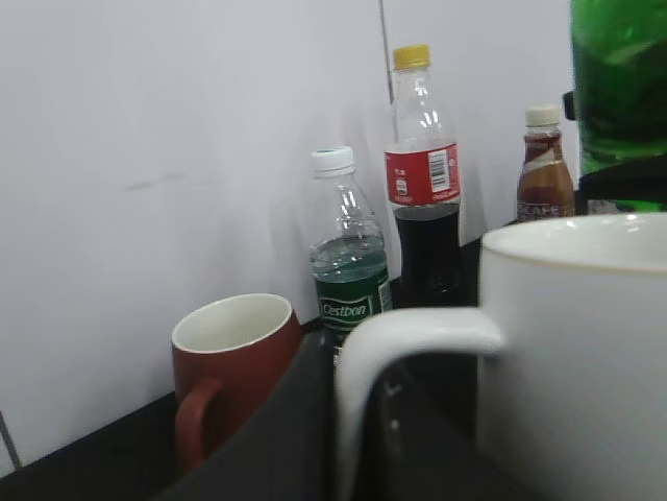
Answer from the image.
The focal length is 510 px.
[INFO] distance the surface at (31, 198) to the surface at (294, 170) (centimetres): 19.6
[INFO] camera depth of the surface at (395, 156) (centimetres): 39.3
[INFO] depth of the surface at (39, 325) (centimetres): 34.1
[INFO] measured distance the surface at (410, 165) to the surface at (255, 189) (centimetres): 12.7
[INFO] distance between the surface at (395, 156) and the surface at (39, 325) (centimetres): 27.4
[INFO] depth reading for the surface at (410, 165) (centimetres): 38.6
